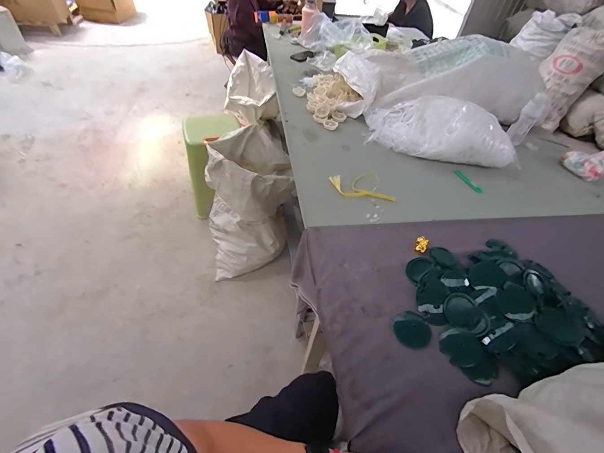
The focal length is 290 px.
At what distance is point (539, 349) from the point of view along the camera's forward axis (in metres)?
0.54

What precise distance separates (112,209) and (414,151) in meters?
1.52

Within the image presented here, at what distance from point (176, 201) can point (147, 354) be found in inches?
31.13

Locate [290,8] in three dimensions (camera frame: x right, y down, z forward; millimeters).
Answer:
(-97, -1782, 2372)

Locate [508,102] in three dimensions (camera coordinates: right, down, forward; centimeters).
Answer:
(79.6, -48.0, 111.7)

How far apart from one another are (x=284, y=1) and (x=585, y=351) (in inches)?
108.18

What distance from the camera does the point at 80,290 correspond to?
1266mm

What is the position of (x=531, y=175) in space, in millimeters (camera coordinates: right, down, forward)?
(748, -166, 943)

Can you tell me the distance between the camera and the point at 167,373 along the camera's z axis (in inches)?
42.65

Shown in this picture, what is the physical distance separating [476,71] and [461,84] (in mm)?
64

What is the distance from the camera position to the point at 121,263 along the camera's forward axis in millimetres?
1373

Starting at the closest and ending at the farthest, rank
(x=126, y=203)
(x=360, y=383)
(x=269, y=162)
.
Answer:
(x=360, y=383), (x=269, y=162), (x=126, y=203)

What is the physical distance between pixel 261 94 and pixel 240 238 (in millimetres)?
925

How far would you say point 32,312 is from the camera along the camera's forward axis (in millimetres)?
1212

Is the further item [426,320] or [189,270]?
[189,270]

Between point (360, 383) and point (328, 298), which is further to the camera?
point (328, 298)

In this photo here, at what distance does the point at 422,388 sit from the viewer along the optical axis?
0.51 meters

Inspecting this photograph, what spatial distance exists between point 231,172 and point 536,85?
118.0 cm

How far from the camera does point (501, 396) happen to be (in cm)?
46.3

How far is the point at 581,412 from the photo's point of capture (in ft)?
1.40

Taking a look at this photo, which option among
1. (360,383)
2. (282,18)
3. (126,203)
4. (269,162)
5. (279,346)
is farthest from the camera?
(282,18)

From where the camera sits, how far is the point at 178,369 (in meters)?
1.09

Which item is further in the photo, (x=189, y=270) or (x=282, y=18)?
(x=282, y=18)
